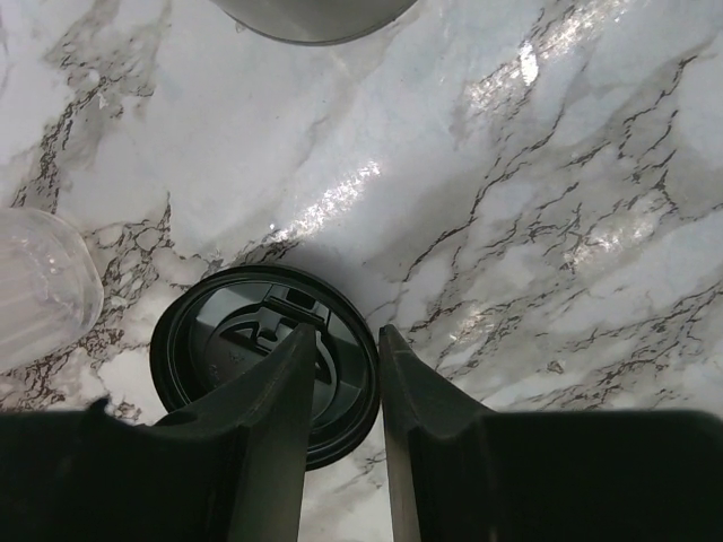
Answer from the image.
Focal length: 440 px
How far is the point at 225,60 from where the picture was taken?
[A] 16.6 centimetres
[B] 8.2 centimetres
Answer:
[A] 16.6 centimetres
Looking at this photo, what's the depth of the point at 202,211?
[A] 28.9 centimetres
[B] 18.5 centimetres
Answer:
[B] 18.5 centimetres
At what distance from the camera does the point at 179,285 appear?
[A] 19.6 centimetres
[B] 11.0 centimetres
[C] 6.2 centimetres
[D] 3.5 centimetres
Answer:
[A] 19.6 centimetres
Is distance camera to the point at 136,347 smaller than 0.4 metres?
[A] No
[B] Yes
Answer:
[B] Yes
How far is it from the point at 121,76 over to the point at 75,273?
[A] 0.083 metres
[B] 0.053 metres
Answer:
[A] 0.083 metres
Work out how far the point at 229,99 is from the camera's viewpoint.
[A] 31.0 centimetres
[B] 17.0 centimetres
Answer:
[B] 17.0 centimetres
